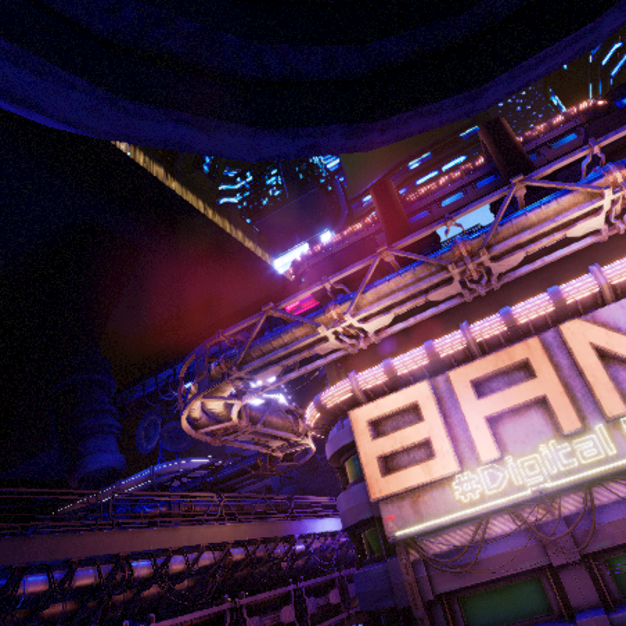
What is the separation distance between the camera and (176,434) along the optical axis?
51.7 metres

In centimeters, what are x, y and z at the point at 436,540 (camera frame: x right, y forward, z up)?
(438, 1481, -798)

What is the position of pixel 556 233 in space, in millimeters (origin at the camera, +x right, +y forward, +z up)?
(8060, 13834, 2614)

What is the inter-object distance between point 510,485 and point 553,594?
372 centimetres

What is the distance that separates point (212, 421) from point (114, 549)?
9.09m

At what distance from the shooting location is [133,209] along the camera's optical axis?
69648mm

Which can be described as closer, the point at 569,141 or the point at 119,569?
the point at 119,569

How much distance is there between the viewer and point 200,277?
82685 mm

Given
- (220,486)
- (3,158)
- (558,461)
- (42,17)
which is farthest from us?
(3,158)

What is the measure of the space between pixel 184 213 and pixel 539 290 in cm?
6995

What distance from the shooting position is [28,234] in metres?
67.7

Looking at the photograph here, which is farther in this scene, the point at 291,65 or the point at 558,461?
the point at 558,461

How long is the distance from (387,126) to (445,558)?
55.1ft

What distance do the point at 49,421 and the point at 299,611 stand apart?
44.8m

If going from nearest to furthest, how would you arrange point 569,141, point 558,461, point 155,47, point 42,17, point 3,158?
1. point 42,17
2. point 155,47
3. point 558,461
4. point 569,141
5. point 3,158

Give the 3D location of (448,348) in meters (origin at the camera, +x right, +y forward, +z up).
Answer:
(5.31, 16.64, -1.39)

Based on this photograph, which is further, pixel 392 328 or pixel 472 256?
pixel 392 328

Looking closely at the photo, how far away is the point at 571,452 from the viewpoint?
13.0m

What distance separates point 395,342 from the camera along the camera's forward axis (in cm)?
2242

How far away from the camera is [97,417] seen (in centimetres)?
5657

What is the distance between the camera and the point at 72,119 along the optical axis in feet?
3.33

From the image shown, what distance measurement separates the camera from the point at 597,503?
1273 centimetres

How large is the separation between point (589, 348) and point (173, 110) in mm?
15297
